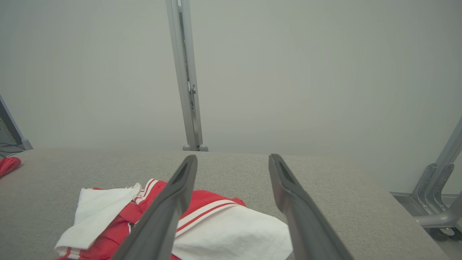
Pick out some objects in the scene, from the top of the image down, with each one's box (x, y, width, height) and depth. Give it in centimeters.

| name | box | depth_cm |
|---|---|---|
| metal frame post | [166, 0, 33, 151] | 60.7 |
| metal frame post | [181, 0, 27, 151] | 58.8 |
| red cloth | [56, 179, 190, 81] | 22.8 |
| red and white jacket | [55, 179, 237, 81] | 20.7 |

